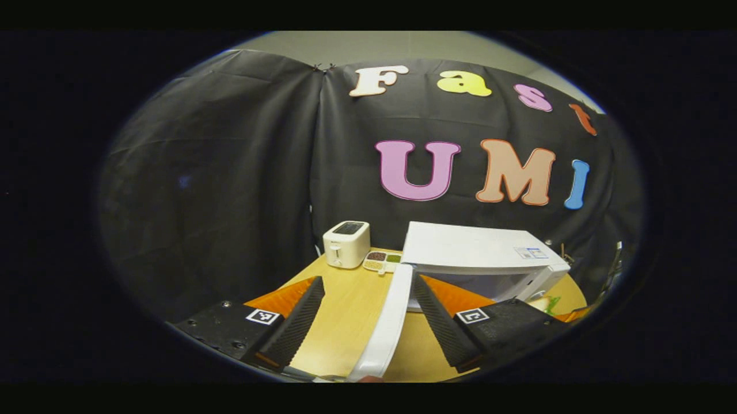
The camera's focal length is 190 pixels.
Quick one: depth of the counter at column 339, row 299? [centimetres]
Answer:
Roughly 47.2 centimetres.
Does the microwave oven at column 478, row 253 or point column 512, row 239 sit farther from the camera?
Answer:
Point column 512, row 239.
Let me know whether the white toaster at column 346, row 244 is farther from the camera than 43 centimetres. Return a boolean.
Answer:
True
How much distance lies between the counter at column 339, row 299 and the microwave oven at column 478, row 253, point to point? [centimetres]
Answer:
Roughly 39.6 centimetres.
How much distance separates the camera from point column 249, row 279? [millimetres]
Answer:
Roughly 553 millimetres.
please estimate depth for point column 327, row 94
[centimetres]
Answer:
Roughly 70.3 centimetres.
